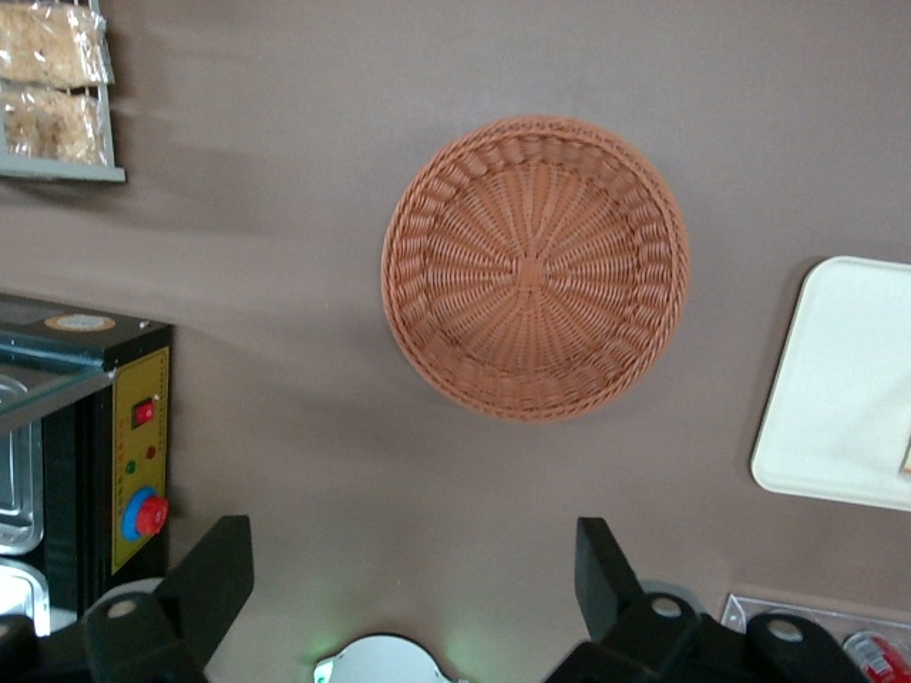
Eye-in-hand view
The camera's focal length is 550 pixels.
Measured sideways from the fingers, the position of the bare basket at x=535, y=266 is 9.3 cm to the right.
Looking down the gripper's axis, the fingertips are behind the bare basket at x=535, y=266 by 42.0 cm.
